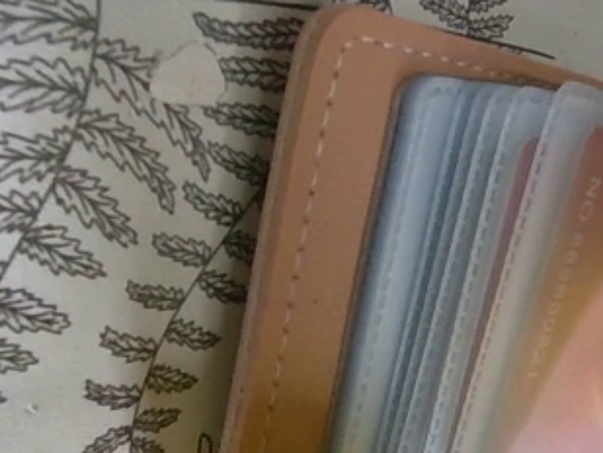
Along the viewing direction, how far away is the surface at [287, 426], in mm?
Looks like 82 millimetres.

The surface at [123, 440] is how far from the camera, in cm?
Roughly 7.8 centimetres from the viewpoint.

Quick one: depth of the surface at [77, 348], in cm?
7.3 centimetres, roughly.

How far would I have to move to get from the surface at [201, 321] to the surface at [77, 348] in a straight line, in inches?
0.5 inches or so.

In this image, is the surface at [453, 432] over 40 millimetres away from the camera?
yes

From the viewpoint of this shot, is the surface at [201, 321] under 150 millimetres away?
yes

